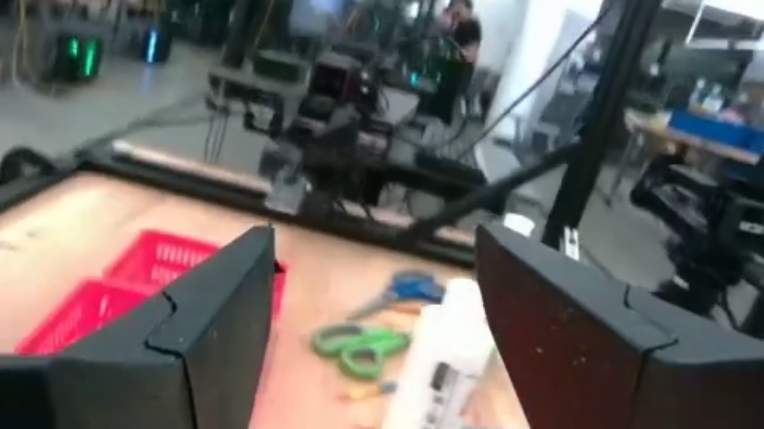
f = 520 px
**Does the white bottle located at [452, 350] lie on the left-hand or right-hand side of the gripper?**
right

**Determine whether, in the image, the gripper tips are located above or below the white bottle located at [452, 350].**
above

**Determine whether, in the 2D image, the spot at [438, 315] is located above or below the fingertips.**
below

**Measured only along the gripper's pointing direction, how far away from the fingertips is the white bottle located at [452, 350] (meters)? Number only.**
0.163

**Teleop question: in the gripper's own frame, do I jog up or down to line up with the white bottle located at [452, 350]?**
down

